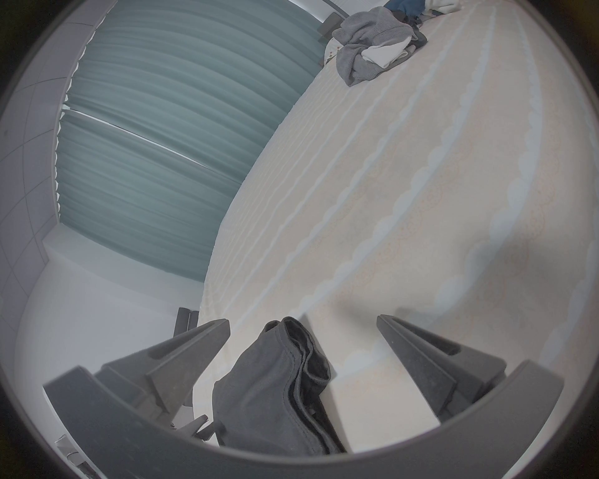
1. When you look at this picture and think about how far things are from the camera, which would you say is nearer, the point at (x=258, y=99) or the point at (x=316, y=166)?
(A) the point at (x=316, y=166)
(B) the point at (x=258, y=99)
(A)
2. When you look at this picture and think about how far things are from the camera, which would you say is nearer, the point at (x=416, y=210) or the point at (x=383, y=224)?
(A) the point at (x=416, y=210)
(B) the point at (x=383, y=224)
(A)
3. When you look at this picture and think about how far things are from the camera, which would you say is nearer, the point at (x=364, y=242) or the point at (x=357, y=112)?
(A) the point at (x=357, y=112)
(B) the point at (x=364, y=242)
(B)
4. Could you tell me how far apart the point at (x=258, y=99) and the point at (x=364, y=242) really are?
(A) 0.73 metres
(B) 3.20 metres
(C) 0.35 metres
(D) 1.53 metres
(D)
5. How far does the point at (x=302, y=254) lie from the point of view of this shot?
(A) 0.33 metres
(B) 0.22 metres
(B)
